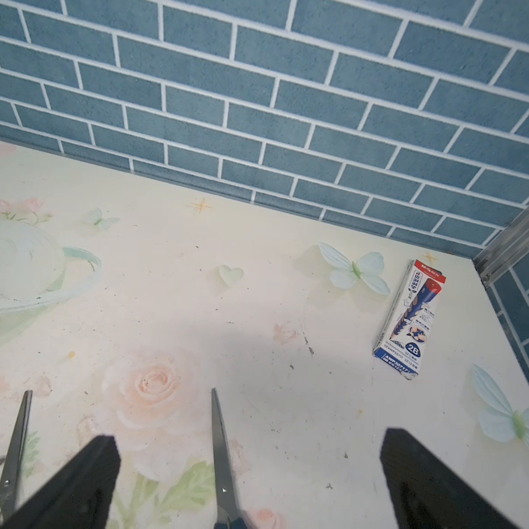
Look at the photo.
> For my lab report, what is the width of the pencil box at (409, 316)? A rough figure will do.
0.05 meters
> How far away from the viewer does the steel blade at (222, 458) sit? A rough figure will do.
0.27 meters
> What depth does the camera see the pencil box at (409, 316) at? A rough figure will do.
0.39 meters
